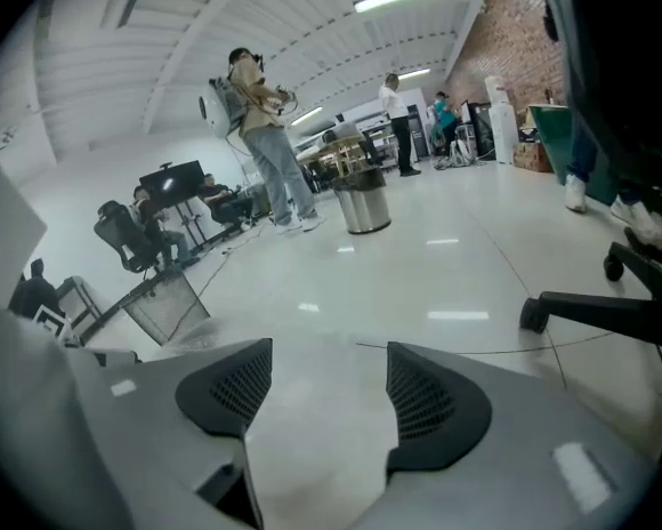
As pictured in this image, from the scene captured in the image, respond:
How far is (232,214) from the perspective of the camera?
2468mm

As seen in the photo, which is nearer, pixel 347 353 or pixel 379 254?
pixel 347 353

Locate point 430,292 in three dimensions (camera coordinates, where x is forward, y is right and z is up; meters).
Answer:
(0.397, 0.252, -0.071)

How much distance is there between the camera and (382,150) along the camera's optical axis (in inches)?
154.72

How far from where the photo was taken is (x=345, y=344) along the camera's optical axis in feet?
1.166

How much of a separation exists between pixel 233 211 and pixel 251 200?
0.410m

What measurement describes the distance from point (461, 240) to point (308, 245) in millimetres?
754

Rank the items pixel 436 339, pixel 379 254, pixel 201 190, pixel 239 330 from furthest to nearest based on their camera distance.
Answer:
1. pixel 201 190
2. pixel 379 254
3. pixel 239 330
4. pixel 436 339

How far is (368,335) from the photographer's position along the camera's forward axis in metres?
0.357

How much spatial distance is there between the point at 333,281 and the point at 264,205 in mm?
3953

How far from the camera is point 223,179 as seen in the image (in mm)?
3406

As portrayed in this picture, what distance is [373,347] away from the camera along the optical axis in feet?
1.070

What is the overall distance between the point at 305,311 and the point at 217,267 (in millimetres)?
1165

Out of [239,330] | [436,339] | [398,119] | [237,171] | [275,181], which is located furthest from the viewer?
[237,171]

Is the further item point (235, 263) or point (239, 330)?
point (235, 263)

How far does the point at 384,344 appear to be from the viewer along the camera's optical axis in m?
0.324

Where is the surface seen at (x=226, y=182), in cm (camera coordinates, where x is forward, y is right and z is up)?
(347.9, -247.3, 196.1)

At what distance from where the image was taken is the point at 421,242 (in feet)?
2.026

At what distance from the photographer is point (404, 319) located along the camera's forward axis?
360 millimetres

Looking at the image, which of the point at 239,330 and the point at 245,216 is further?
the point at 245,216

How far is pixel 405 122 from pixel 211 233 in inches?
158.76

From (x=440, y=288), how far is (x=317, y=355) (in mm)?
340

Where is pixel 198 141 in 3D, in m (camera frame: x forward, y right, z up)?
(2.789, -3.004, 2.799)
